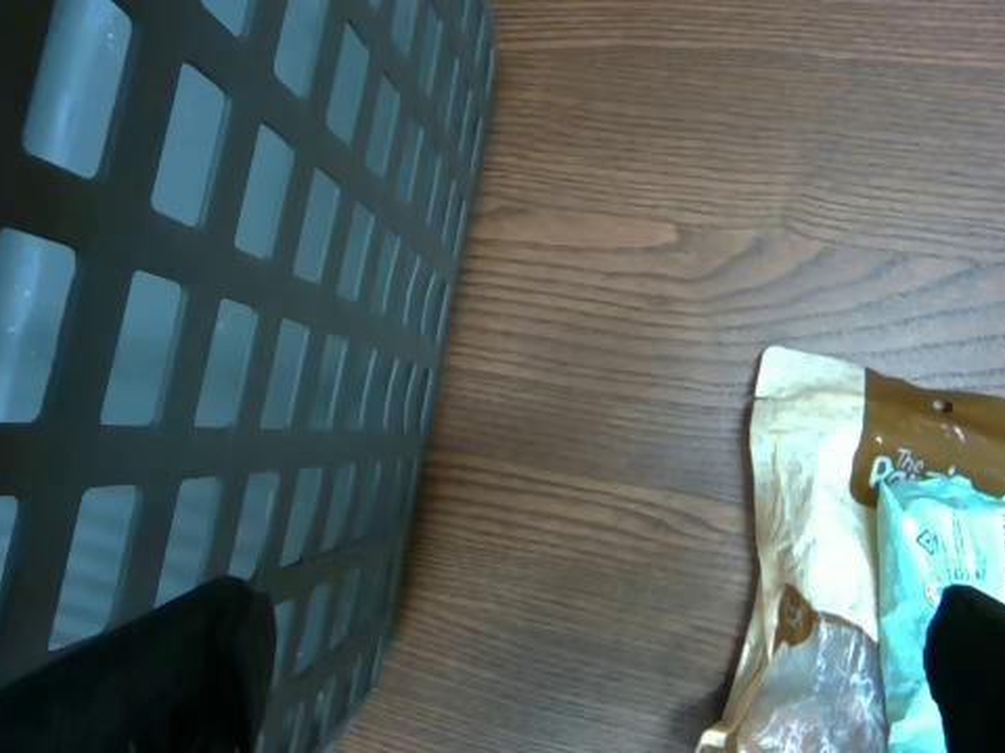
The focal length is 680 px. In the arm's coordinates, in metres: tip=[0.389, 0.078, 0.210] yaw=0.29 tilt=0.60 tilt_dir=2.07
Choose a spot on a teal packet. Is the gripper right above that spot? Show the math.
Teal packet: pixel (964, 536)
Where the gripper would land: (651, 513)
Gap right in the picture ≈ 0.117 m
Gap up in the picture ≈ -0.005 m
Picture right, in the arm's axes = (cos(yaw), sin(yaw)) = (cos(0.29), sin(0.29)) = (0.958, 0.286)
Picture up, in the arm's axes = (-sin(yaw), cos(yaw)) = (-0.286, 0.958)
Move = gap right · picture right + gap up · picture up = 0.117 · (0.958, 0.286) + (-0.005) · (-0.286, 0.958) = (0.114, 0.029) m
Target = tip + move = (0.389, 0.078) + (0.114, 0.029) = (0.503, 0.107) m
Length of the move = √(0.114² + 0.029²) = 0.118 m
Lined up (within 0.02 m)? 0.118 ≥ 0.02, so no
